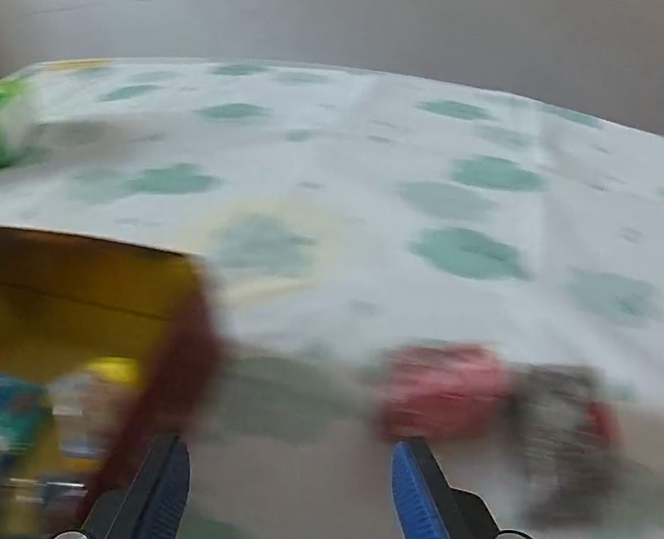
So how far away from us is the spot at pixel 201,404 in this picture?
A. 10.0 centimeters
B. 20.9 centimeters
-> B
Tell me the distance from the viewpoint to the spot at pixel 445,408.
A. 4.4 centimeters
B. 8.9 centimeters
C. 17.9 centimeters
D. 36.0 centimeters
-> C
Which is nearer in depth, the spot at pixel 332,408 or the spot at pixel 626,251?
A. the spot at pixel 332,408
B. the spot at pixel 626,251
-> A
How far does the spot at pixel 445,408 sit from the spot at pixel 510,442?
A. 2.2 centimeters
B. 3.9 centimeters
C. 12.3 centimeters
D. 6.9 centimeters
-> B
